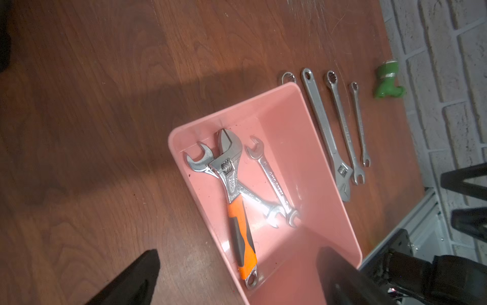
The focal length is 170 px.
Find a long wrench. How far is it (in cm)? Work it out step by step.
Pixel: (342, 170)
Endpoints: (309, 69), (350, 194)
Span in the image = sqrt((350 - 309)**2 + (194 - 69)**2) = 132 px
Real span ~ 24.6 cm
Distance from the camera = focal length * real span / span in the image = 170 * 24.6 / 132 = 31.7 cm
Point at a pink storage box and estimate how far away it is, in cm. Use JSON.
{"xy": [273, 117], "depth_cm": 24.5}
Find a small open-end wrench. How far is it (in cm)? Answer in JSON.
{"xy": [332, 79], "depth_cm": 34.7}
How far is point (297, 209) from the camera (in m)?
0.28
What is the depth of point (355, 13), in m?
0.41
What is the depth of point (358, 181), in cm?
36.6
